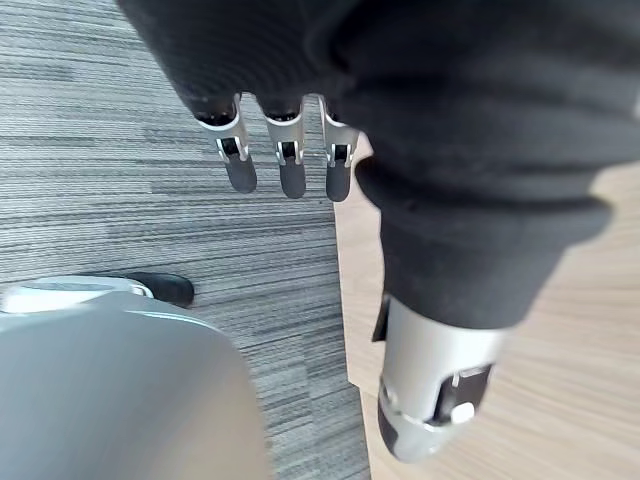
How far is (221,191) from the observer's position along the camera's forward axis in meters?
0.595

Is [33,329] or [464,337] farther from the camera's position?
[33,329]

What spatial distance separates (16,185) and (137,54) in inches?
12.10

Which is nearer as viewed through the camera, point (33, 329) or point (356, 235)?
point (33, 329)

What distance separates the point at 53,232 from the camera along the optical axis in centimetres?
48.1

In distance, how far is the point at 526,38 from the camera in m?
0.032

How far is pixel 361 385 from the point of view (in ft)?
2.159

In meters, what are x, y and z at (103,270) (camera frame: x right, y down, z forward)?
(-0.375, 0.034, 0.503)

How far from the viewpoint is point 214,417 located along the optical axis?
0.582ft

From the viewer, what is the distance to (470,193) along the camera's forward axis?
0.051 metres

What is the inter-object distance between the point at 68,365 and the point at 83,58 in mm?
629

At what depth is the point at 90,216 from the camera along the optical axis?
0.503 metres

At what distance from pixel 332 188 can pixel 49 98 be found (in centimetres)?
60.9

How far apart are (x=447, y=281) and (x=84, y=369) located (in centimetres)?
16.5

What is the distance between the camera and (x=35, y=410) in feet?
0.385

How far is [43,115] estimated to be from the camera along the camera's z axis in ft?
1.616

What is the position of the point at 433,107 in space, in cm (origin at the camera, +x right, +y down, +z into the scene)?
(1.5, -2.0, 4.3)

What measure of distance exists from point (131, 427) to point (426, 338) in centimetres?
13.9

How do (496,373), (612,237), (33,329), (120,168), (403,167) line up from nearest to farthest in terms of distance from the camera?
1. (403,167)
2. (33,329)
3. (612,237)
4. (496,373)
5. (120,168)

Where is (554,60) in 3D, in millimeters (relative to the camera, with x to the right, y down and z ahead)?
(23, -20, 31)

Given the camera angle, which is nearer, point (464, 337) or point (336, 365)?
point (464, 337)

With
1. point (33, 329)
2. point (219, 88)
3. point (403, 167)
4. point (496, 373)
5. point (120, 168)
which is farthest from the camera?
point (120, 168)

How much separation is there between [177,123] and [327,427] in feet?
2.217
